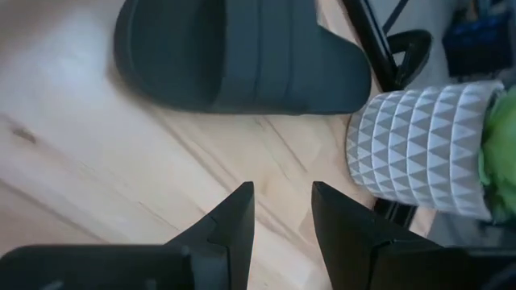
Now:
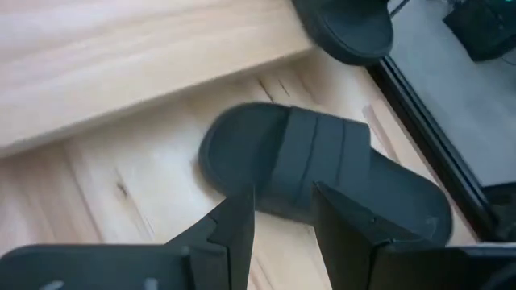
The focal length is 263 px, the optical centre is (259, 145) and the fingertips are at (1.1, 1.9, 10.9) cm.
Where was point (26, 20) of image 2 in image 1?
out of view
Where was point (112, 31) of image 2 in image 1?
out of view
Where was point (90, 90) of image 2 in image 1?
out of view
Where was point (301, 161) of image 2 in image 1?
[253, 54]
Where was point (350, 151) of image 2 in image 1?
[300, 31]
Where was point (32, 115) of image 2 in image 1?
out of view
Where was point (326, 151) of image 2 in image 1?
[277, 36]
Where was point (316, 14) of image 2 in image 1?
out of view
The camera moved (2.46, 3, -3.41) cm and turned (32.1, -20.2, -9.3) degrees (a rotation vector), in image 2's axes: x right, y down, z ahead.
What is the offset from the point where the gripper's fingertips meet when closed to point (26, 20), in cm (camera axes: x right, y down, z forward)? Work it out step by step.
In image 1: out of view, so can't triangulate
Depth by eye: about 16.8 cm
Right of the camera: about -15.1 cm
Down from the camera: about -8.1 cm
Offset = (right, down, depth) - fingertips = (-15.1, -8.1, 16.8) - (1.1, 1.9, 10.9) = (-16.2, -10.0, 5.9) cm
Would the fingertips close on that exact spot? no
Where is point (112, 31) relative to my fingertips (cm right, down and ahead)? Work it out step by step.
In image 1: out of view, so can't triangulate
Depth by eye: about 18.5 cm
Right of the camera: about -10.5 cm
Down from the camera: about -8.1 cm
Offset = (right, down, depth) - fingertips = (-10.5, -8.1, 18.5) - (1.1, 1.9, 10.9) = (-11.6, -10.0, 7.6) cm
Would the fingertips close on that exact spot? no
